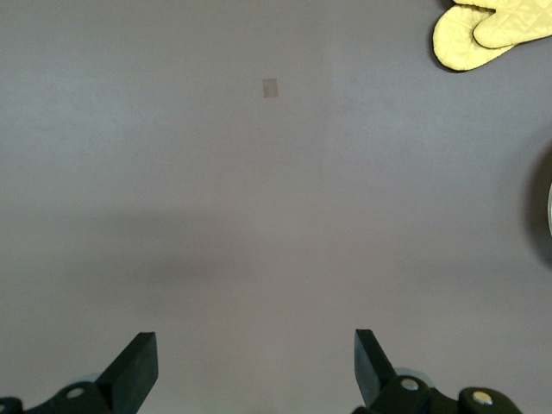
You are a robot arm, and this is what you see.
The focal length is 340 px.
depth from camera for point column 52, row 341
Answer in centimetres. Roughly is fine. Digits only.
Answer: 62
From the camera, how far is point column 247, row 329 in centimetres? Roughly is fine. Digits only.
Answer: 62
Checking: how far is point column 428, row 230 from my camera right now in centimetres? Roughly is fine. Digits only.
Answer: 58
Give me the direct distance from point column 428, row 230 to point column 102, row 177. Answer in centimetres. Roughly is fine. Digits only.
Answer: 57
